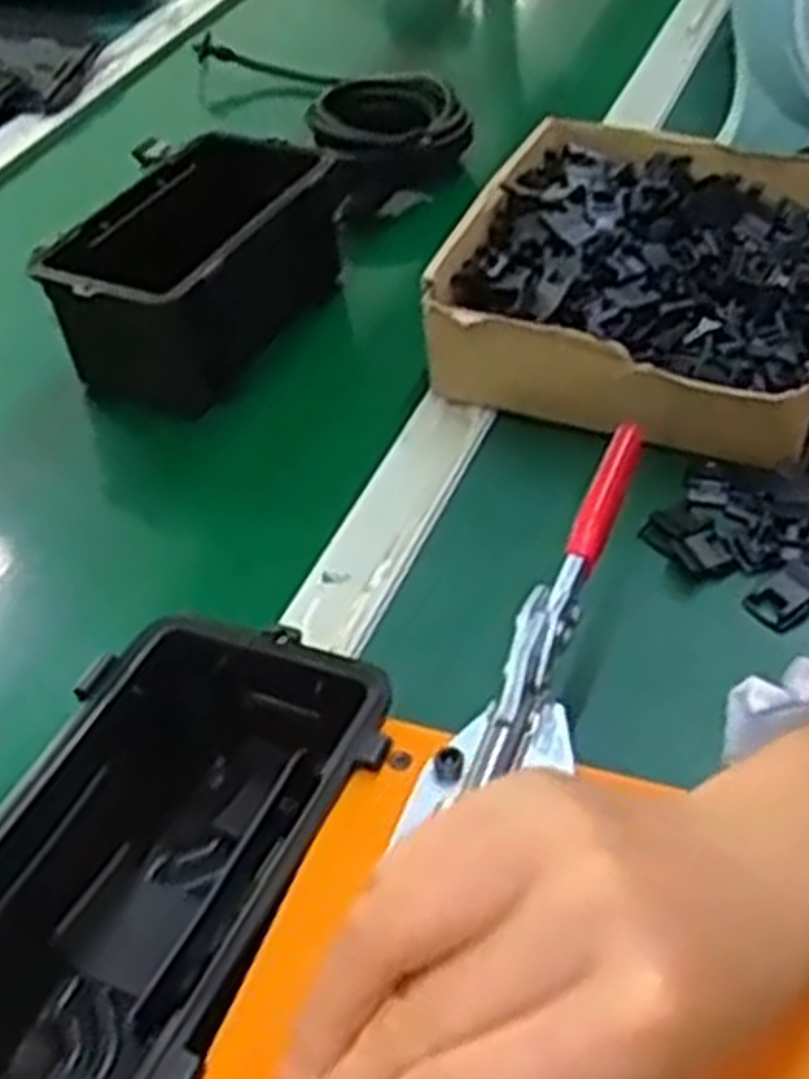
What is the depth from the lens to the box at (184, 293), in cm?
71.3
